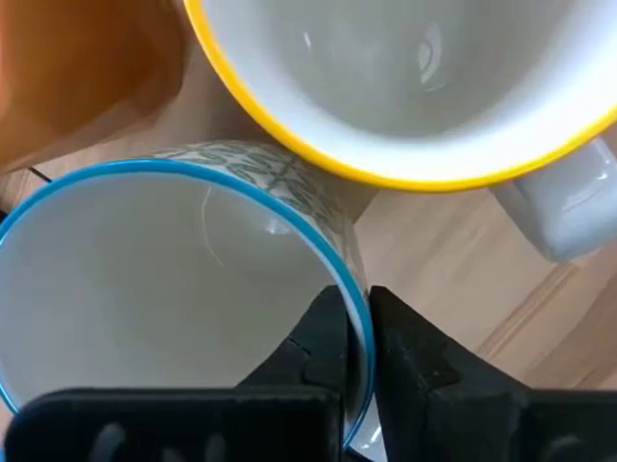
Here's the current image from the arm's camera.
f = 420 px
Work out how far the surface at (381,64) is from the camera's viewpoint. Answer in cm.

16.7 centimeters

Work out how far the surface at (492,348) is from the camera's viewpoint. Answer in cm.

23.2 centimeters

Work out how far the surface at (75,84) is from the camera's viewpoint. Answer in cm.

11.2 centimeters

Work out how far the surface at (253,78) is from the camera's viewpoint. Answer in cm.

7.4 centimeters

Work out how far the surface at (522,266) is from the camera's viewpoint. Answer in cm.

21.7 centimeters

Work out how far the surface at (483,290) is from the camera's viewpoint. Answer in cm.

22.4 centimeters

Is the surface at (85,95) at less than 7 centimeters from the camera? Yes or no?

no

